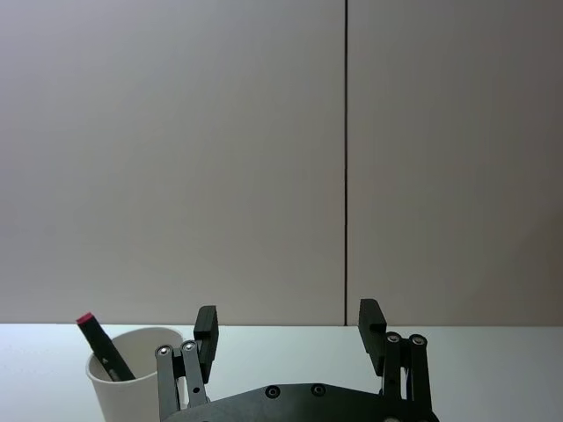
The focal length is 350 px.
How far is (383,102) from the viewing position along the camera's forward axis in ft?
1.518

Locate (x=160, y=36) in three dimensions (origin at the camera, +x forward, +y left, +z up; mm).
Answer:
(470, 162, 240)

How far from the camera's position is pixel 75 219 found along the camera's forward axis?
55.3 centimetres

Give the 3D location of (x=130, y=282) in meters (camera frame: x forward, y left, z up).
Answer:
(0.576, 0.248, -0.119)

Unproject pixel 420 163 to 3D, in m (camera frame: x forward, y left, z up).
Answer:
(0.478, -0.197, 0.066)

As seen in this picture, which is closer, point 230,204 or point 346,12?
point 346,12

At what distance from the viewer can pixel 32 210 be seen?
55.1cm

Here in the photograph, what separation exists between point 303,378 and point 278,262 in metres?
0.169

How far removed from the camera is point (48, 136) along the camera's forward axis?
1.704 ft

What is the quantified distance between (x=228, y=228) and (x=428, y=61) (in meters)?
0.360

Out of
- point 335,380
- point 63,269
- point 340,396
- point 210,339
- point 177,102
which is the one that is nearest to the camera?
point 340,396

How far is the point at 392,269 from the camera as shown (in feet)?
1.719

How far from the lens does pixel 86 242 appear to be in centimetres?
56.2

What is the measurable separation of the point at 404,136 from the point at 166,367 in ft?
1.422

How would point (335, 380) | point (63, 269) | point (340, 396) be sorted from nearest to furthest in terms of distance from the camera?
point (340, 396), point (335, 380), point (63, 269)

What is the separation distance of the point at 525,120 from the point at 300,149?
297mm

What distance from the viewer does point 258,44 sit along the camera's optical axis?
46.1 cm

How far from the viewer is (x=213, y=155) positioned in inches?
19.93

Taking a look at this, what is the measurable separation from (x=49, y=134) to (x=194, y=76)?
9.57 inches

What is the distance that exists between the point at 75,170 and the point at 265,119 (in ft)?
1.005

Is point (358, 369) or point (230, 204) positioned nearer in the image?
point (358, 369)

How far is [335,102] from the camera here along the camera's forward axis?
0.470 meters

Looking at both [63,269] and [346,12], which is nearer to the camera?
[346,12]
